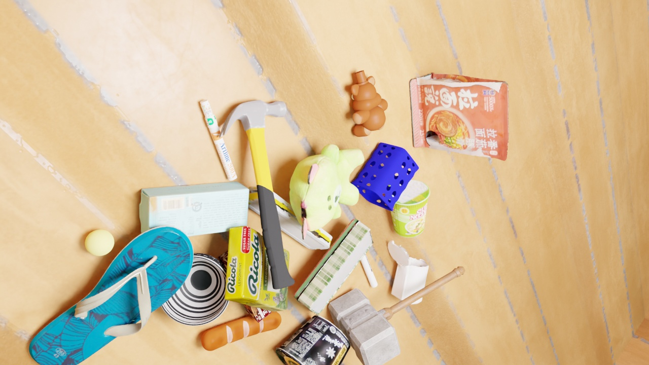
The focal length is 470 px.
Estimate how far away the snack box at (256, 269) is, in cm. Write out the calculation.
Opposite edges: (254, 229), (254, 307)
True size ≈ 13.8 cm
Size in pixels = 307 - 229 = 78 px
Depth = focal length * true size / size in pixels = 470 * 13.8 / 78 = 83.2 cm
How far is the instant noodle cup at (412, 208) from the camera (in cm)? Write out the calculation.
Opposite edges: (413, 179), (404, 237)
True size ≈ 13.3 cm
Size in pixels = sqrt((413 - 404)^2 + (237 - 179)^2) = 59 px
Depth = focal length * true size / size in pixels = 470 * 13.3 / 59 = 105.9 cm
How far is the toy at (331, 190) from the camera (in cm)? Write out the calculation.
Opposite edges: (361, 150), (302, 237)
True size ≈ 19.5 cm
Size in pixels = sqrt((361 - 302)^2 + (237 - 150)^2) = 105 px
Depth = focal length * true size / size in pixels = 470 * 19.5 / 105 = 87.3 cm
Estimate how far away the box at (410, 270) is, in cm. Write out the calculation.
Opposite edges: (394, 241), (398, 298)
True size ≈ 13.9 cm
Size in pixels = sqrt((398 - 394)^2 + (298 - 241)^2) = 57 px
Depth = focal length * true size / size in pixels = 470 * 13.9 / 57 = 114.6 cm
